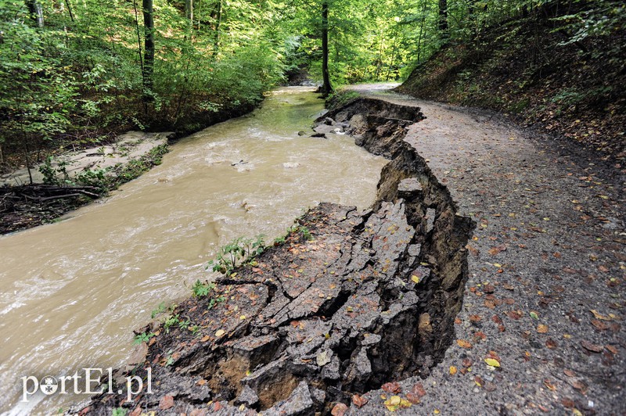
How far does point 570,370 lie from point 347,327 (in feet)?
5.54

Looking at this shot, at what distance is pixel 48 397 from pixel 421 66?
18.9 meters

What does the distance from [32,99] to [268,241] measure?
5990 mm

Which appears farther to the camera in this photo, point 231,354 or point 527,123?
point 527,123

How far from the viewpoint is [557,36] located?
345 inches

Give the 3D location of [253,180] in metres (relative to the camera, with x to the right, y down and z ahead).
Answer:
(-1.69, -0.79, 7.95)

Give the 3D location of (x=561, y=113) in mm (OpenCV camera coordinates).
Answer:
(5954, -2260, 6680)

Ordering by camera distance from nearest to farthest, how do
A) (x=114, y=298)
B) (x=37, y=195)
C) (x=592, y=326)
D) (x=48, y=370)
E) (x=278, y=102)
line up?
1. (x=592, y=326)
2. (x=48, y=370)
3. (x=114, y=298)
4. (x=37, y=195)
5. (x=278, y=102)

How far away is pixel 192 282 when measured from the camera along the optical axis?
420 cm

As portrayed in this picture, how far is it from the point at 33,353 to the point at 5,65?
4967 mm

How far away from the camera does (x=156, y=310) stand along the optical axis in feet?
12.2

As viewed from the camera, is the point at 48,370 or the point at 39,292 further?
the point at 39,292

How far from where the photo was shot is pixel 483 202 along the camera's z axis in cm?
412

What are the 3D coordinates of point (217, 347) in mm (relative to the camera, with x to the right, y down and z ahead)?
(-955, 1391, 2775)

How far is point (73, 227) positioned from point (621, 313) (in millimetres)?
8162

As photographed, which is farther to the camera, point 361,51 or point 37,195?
point 361,51

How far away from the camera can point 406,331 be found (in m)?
2.75

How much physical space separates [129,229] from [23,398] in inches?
130

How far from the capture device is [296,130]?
12844mm

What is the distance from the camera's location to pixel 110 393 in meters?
2.60

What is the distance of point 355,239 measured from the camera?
449 cm

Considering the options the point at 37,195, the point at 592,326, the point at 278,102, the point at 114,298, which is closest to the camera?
the point at 592,326

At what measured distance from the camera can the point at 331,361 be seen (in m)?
2.45
